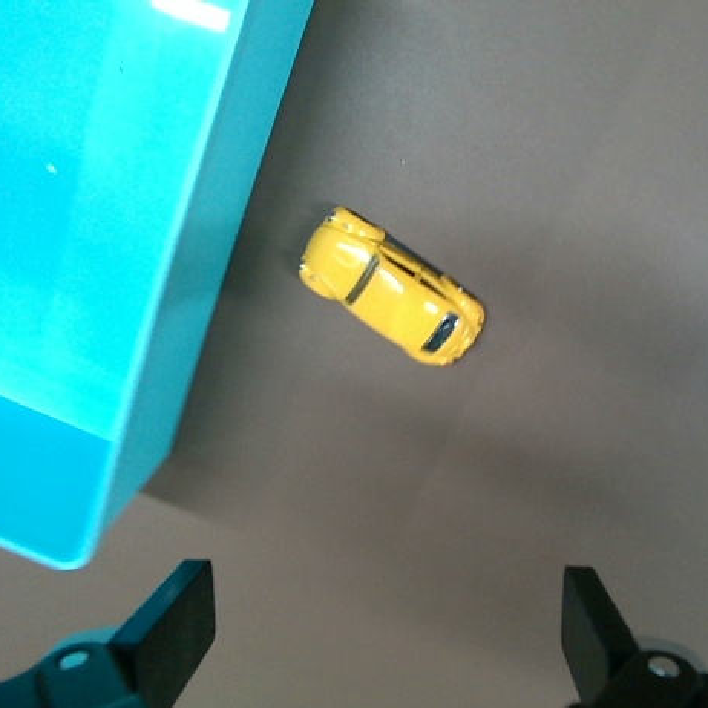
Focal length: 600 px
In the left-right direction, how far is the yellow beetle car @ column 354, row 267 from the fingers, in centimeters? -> 2.8 centimeters left
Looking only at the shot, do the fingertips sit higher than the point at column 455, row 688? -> yes
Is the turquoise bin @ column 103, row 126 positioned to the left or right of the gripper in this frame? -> left
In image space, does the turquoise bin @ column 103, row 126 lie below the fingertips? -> no
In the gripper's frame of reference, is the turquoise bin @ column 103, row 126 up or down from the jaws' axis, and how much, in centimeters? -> 18.3 centimeters up
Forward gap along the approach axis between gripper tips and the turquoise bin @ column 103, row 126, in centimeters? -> 17.2 centimeters
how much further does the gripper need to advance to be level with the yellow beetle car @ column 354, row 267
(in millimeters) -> 159 millimeters
